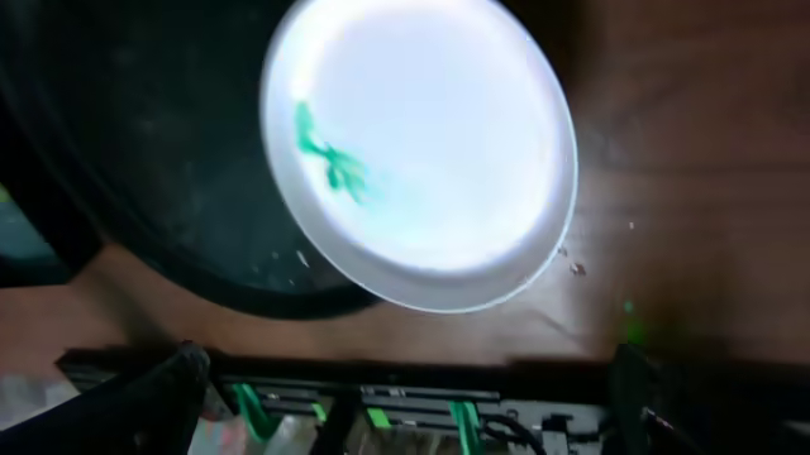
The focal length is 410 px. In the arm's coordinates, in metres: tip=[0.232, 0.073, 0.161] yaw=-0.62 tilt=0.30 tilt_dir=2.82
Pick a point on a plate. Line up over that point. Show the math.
Plate: pixel (418, 140)
Going straight down, the gripper lands at: (484, 151)
Offset right in the picture ≈ -0.039 m
Offset up in the picture ≈ 0.002 m
Picture right, in the arm's axes = (cos(yaw), sin(yaw)) = (cos(-0.62), sin(-0.62)) = (0.814, -0.581)
Picture up, in the arm's axes = (-sin(yaw), cos(yaw)) = (0.581, 0.814)
Move = offset right × picture right + offset up × picture up = -0.039 × (0.814, -0.581) + 0.002 × (0.581, 0.814) = (-0.031, 0.024) m
New position = tip + move = (0.232, 0.073) + (-0.031, 0.024) = (0.201, 0.097) m
Length of the move = √((-0.031)² + 0.024²) = 0.039 m
Lined up before moving (within 0.02 m)? 0.039 ≥ 0.02, so no
